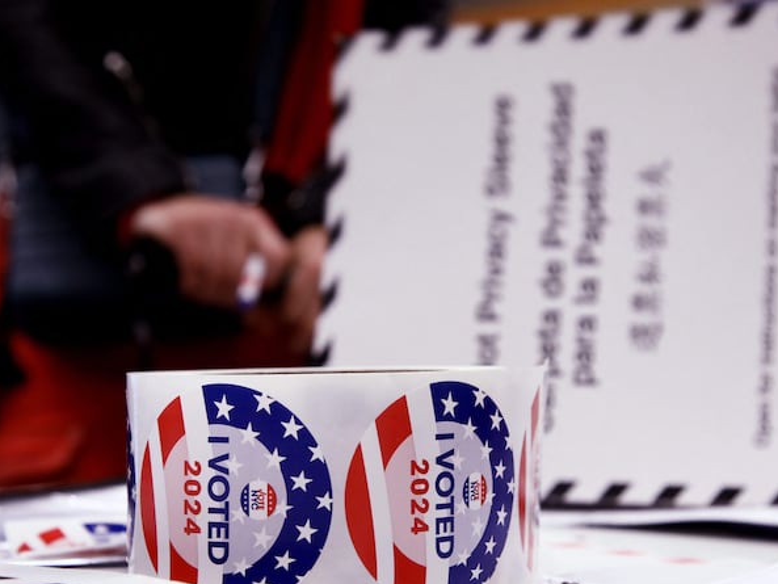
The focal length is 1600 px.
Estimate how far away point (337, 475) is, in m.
0.38
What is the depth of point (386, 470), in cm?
38.1
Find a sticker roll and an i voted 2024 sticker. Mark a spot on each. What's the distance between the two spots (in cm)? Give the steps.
Sticker roll: at (340, 484), depth ≈ 37.9 cm
I voted 2024 sticker: at (432, 494), depth ≈ 38.3 cm
Gap in the image plane ≈ 2.2 cm
Depth gap = 38.3 - 37.9 = 0.4 cm
Distance = sqrt(gap in the image plane^2 + depth gap^2) = sqrt(2.2^2 + 0.4^2) = 2.2 cm
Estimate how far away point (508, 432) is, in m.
0.40
